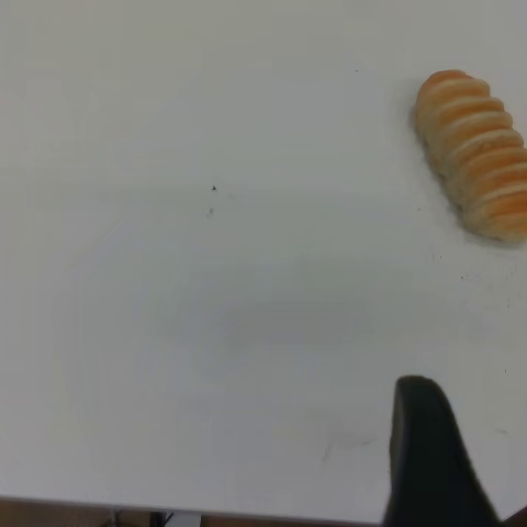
**Question:** What's the camera's distance to the bread?
**Answer:** Looking through the camera, the bread is about 469 millimetres away.

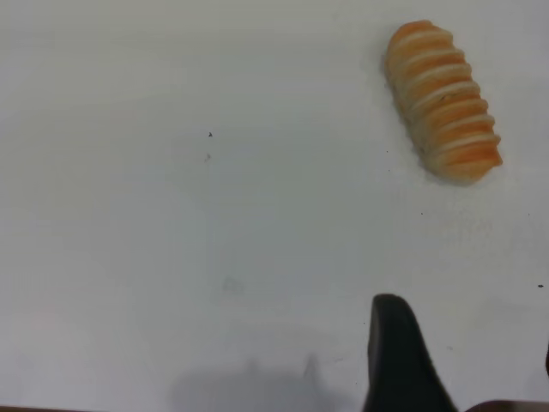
**Question:** What's the camera's distance to the bread?
**Answer:** Looking through the camera, the bread is about 419 millimetres away.

